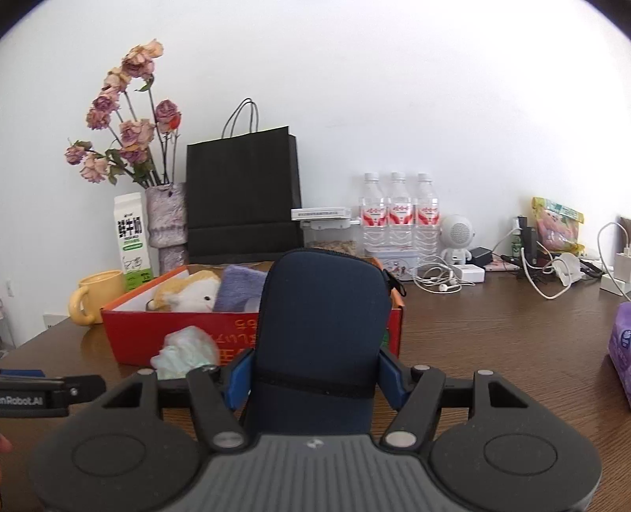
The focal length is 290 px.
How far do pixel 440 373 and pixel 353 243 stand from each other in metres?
0.535

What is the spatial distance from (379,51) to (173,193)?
0.626 metres

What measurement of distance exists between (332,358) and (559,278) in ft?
2.284

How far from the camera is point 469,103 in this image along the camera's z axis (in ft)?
1.890

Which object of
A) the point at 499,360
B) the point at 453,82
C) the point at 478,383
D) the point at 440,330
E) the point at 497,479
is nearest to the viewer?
the point at 497,479

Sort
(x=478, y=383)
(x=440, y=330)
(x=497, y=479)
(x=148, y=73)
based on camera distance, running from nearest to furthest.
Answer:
1. (x=497, y=479)
2. (x=478, y=383)
3. (x=440, y=330)
4. (x=148, y=73)

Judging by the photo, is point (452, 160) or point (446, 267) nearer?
point (446, 267)

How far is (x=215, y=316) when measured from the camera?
0.255 meters

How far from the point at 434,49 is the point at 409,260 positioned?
1.948 ft

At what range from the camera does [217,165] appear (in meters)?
0.580

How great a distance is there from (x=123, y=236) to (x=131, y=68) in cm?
37.7

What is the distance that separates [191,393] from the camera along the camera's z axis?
0.076 metres

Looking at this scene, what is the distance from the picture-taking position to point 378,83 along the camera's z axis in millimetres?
590

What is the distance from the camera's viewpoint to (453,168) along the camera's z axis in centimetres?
62.9

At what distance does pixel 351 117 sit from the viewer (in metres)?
0.622

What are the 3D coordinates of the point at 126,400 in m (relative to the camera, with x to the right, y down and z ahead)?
(-0.058, 0.035, 0.070)

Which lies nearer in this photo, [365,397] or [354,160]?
[365,397]

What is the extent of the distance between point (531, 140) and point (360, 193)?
20.99 inches

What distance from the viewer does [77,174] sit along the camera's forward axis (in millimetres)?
713

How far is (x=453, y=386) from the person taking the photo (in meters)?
0.086

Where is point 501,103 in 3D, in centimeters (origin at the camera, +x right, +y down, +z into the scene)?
(50.1, -49.0, 56.1)

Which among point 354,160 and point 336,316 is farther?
point 354,160

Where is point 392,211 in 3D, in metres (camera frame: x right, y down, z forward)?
(0.170, -0.164, 0.628)
